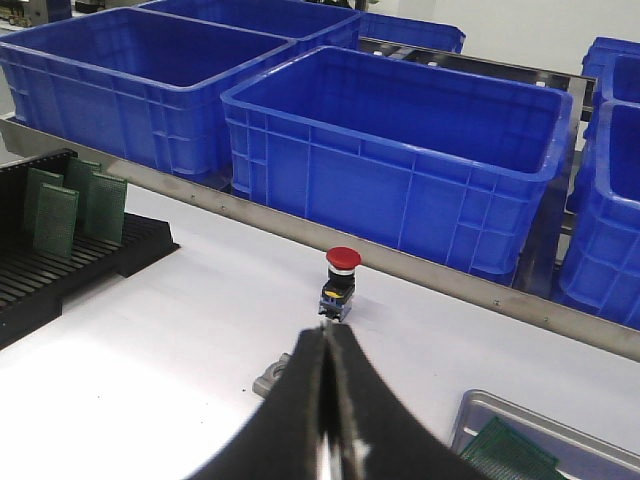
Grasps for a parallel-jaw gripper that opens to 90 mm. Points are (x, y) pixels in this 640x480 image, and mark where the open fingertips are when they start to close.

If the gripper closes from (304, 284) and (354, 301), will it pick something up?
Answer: No

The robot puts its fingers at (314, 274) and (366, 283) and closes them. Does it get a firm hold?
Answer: Yes

